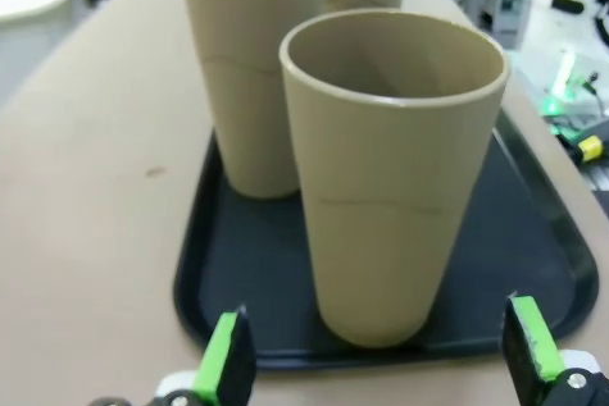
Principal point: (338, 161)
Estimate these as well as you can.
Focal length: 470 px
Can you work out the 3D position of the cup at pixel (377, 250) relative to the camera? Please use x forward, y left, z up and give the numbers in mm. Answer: (186, -16, -35)
